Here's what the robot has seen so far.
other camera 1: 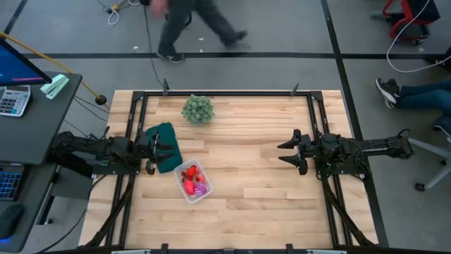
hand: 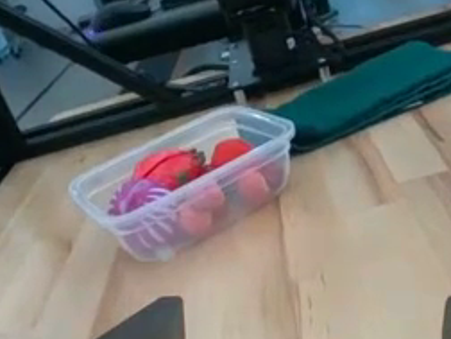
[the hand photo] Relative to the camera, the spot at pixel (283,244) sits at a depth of 414 mm.
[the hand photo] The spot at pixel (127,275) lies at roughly 443 mm from the camera.
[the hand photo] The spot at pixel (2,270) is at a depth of 515 mm.
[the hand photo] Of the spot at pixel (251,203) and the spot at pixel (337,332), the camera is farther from the spot at pixel (251,203).
